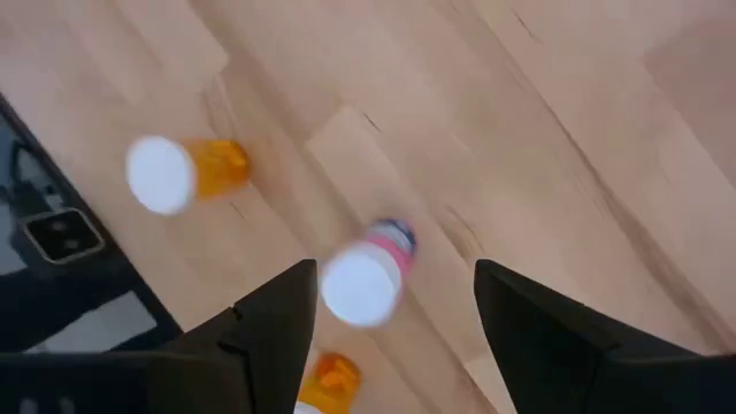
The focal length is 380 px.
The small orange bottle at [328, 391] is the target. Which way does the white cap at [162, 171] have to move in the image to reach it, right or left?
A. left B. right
B.
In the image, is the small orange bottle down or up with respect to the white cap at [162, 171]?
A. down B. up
A.
